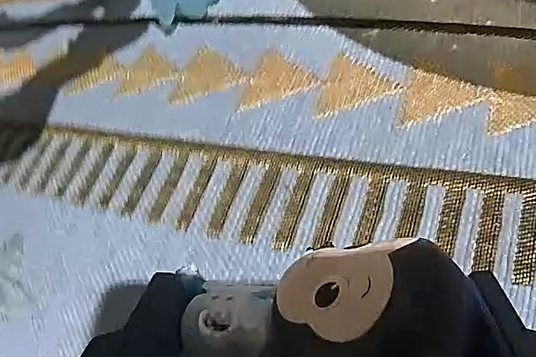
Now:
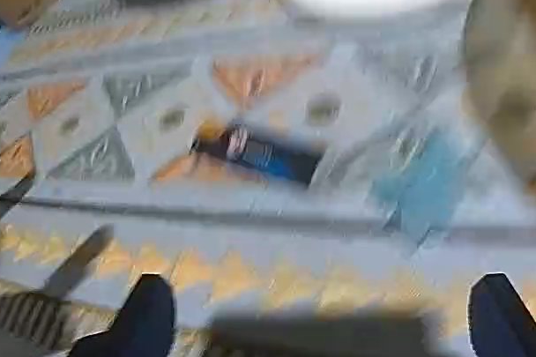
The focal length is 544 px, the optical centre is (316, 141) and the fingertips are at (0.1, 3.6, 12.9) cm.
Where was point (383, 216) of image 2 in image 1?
[148, 12]
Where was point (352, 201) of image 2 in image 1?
[128, 2]
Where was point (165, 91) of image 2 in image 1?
out of view
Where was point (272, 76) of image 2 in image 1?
out of view
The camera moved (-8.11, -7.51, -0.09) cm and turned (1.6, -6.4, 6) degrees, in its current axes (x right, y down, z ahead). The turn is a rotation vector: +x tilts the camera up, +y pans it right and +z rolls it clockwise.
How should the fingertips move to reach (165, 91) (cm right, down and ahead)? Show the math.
In image 1: out of view, so can't triangulate
Depth by eye ~ 34.4 cm
Right of the camera ~ -9.9 cm
Down from the camera ~ -3.3 cm
Offset = (right, down, depth) - fingertips = (-9.9, -3.3, 34.4) - (0.1, 3.6, 12.9) = (-10.0, -6.9, 21.5) cm
Between the fingers? no
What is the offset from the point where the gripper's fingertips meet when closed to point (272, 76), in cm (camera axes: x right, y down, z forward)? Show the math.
In image 1: out of view, so can't triangulate
Depth by eye ~ 31.3 cm
Right of the camera = (x - centre x) * depth / focal length = (272 - 316) * 31.3 / 544 = -2.5 cm
Down from the camera = (y - centre y) * depth / focal length = (76 - 141) * 31.3 / 544 = -3.7 cm
Offset = (right, down, depth) - fingertips = (-2.5, -3.7, 31.3) - (0.1, 3.6, 12.9) = (-2.6, -7.3, 18.4) cm
Between the fingers? no
